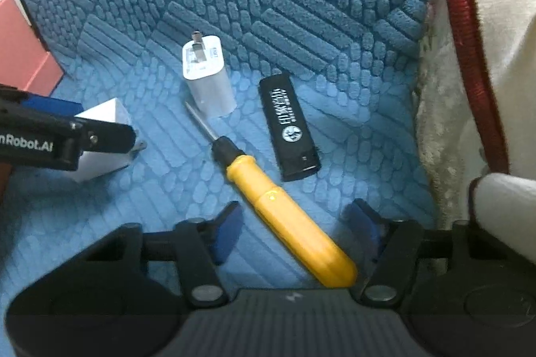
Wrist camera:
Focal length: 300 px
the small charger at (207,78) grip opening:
28 millimeters
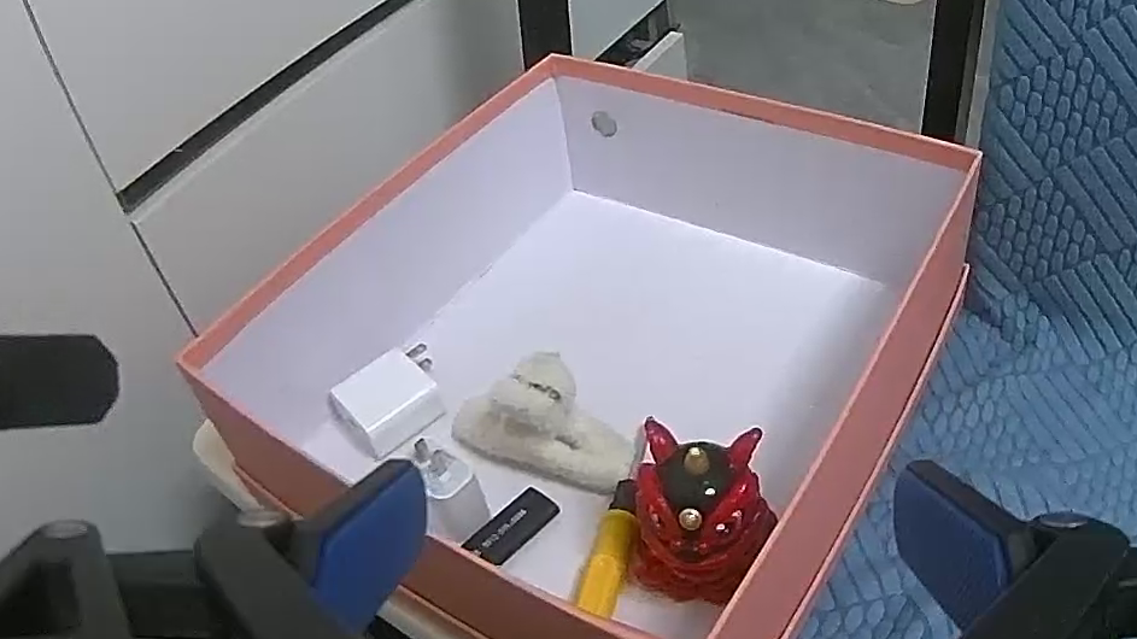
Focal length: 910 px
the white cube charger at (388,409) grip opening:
59 millimeters
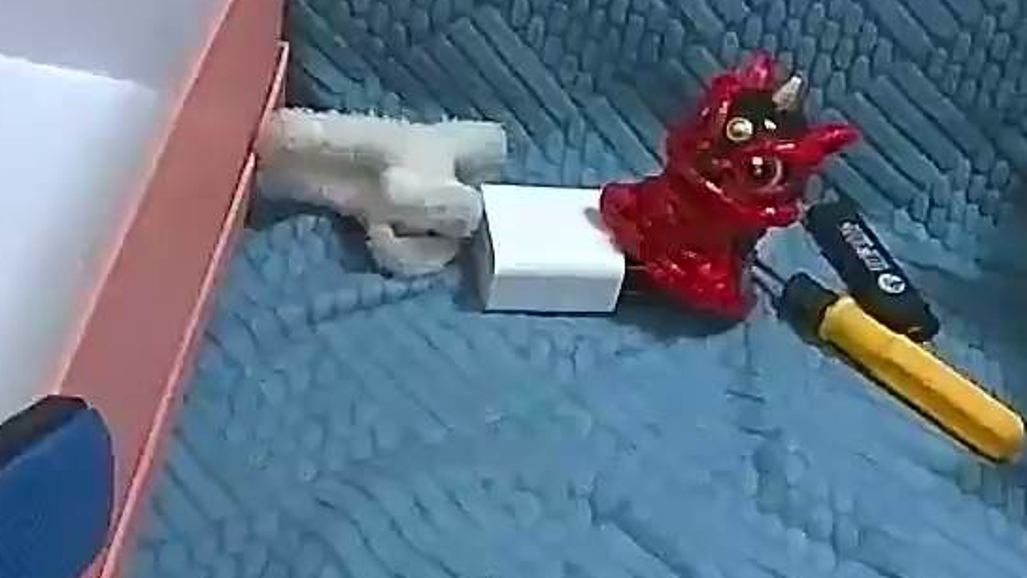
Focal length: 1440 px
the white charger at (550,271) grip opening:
56 millimeters
